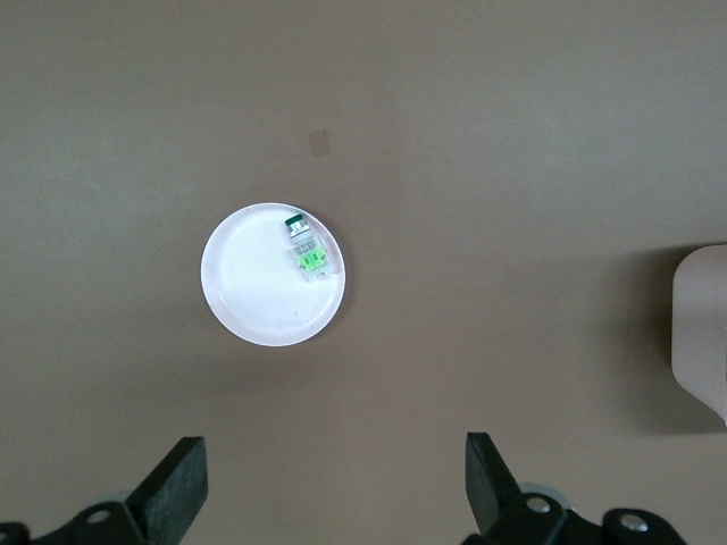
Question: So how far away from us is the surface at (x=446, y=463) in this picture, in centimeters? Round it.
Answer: 61 cm

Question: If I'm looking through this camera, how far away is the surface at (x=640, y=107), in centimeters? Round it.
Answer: 53 cm

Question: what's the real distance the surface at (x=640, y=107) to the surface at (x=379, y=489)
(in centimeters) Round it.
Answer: 61 cm

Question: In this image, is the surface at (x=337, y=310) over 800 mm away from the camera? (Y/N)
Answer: N

